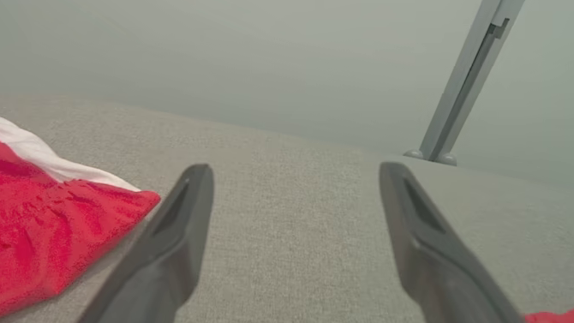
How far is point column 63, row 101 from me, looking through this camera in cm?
42.6

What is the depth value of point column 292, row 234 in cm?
29.4

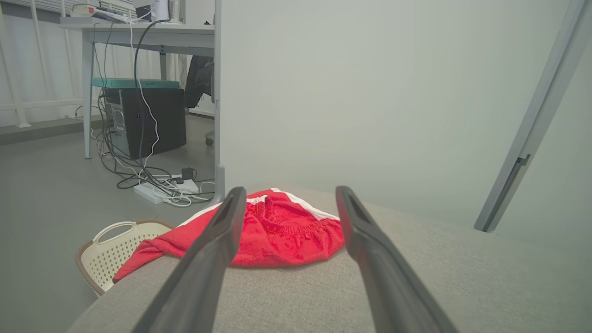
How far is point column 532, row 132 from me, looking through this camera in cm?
58.3

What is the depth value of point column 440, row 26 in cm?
57.4

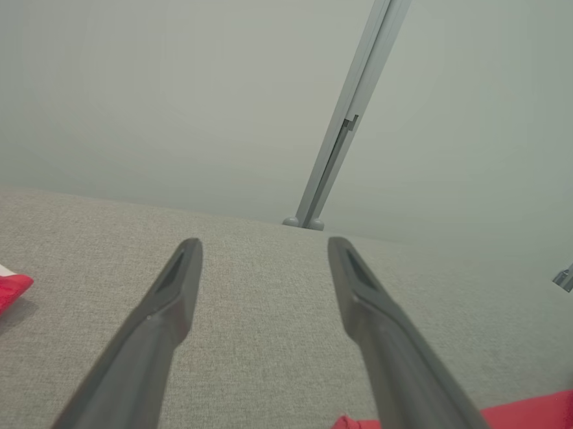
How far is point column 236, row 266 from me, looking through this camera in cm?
31.3

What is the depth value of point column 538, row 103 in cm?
75.5

